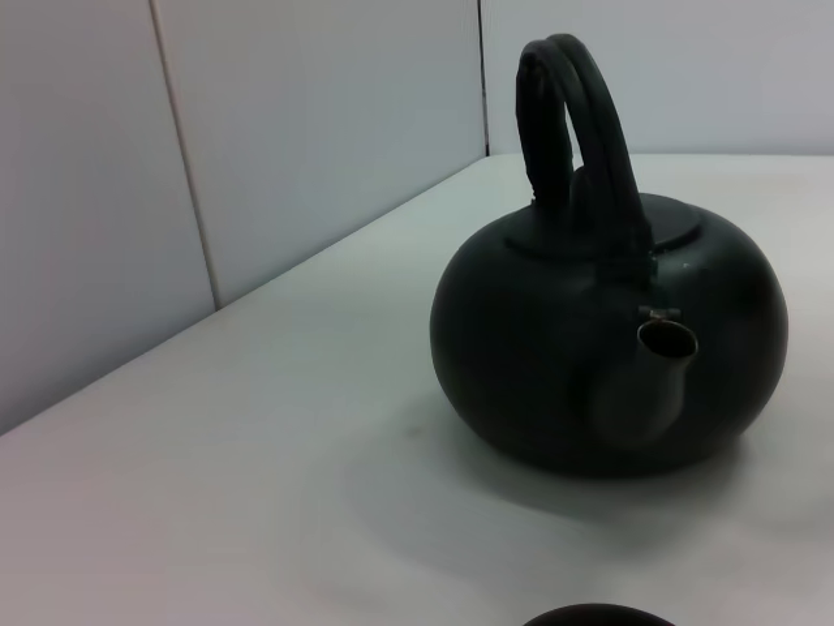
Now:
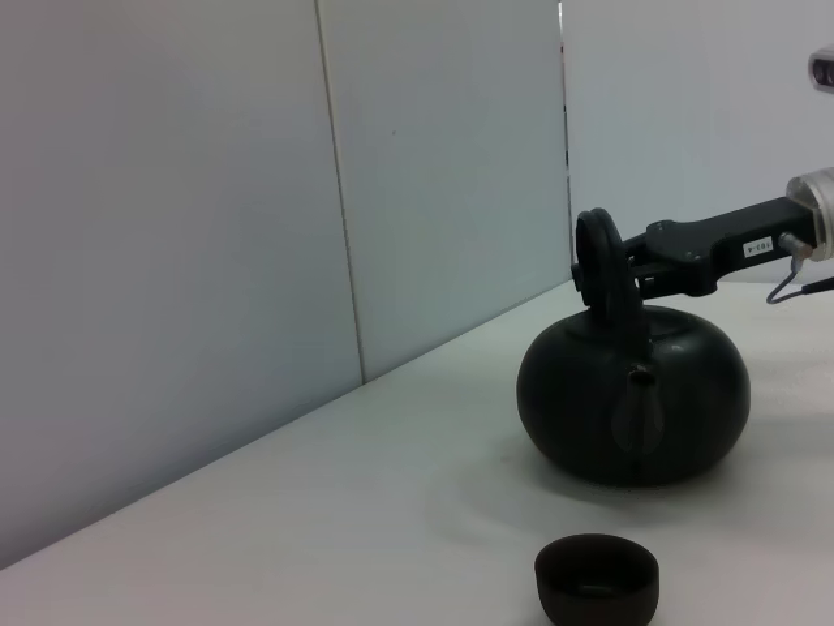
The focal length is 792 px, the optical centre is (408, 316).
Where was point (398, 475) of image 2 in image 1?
[253, 467]
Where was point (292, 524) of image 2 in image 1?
[72, 576]
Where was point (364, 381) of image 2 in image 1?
[216, 306]
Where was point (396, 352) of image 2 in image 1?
[261, 264]
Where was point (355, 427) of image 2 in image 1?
[196, 381]
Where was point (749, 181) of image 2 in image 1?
[701, 29]
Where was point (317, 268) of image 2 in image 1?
[126, 147]
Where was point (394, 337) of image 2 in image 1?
[256, 243]
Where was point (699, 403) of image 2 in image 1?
[724, 354]
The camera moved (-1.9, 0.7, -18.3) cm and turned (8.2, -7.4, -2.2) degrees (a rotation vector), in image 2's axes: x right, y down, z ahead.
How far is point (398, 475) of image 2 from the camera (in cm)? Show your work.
Same point in image 1: (253, 467)
Lens distortion: small
With the camera's turn undone = (253, 467) rotated by (-8.2, 7.4, 2.2) degrees = (345, 581)
Shift in y = 581 - 475 = 106 px
Pixels from centre = 581 - 316 = 265 px
Depth = (focal length * move down - pixels from centre * move ahead) / shift = (792 * 0.7 - 265 * (-18.3)) / 106 = (554.4 - (-4849.5)) / 106 = 5403.9 / 106 = 51.0 cm
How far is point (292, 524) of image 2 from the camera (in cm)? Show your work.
Same point in image 1: (72, 576)
Lens distortion: small
With the camera's turn undone = (72, 576) rotated by (-8.2, 7.4, 2.2) degrees = (160, 681)
Shift in y = 681 - 524 = 157 px
Pixels from centre = 681 - 316 = 365 px
Depth = (focal length * move down - pixels from centre * move ahead) / shift = (792 * 0.7 - 365 * (-18.3)) / 157 = (554.4 - (-6679.5)) / 157 = 7233.9 / 157 = 46.1 cm
